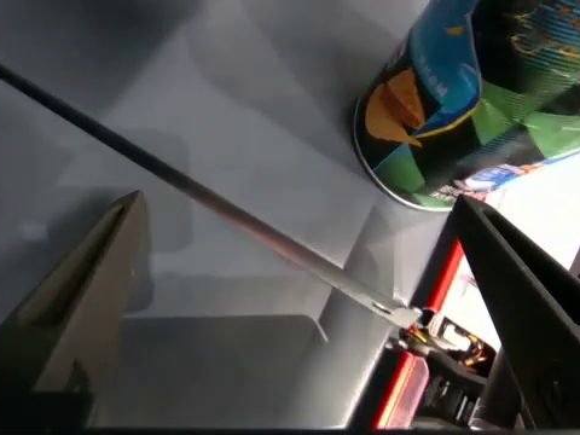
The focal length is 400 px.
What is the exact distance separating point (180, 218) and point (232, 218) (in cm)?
1.9

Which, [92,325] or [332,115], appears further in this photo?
[332,115]

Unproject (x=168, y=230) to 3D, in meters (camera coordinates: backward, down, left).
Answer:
(-0.143, 0.005, 0.044)

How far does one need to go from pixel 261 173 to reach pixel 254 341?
0.063 meters

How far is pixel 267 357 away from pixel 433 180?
0.085 metres

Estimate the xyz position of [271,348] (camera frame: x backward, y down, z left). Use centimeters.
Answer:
(-13.8, 4.6, 0.7)

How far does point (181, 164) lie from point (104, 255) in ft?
0.209

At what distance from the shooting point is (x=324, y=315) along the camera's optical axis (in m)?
0.144

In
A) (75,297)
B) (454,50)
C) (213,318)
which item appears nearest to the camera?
(75,297)

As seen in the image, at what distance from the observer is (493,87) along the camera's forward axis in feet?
0.330

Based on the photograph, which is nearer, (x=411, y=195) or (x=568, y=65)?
(x=568, y=65)

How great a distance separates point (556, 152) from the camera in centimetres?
11.2

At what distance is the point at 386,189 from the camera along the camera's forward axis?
162mm

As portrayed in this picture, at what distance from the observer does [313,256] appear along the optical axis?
0.493 ft

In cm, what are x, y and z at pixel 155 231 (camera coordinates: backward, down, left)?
(-14.3, 0.5, 4.9)

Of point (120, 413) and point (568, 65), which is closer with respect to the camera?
point (568, 65)

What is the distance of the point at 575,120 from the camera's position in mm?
98

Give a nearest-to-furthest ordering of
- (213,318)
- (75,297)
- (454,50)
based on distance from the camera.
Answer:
(75,297) < (454,50) < (213,318)

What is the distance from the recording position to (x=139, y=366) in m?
0.129

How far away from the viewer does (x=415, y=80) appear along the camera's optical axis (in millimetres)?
123

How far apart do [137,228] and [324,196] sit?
7.3 cm

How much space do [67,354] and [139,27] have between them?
14.0 cm

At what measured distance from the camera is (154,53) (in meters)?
0.162
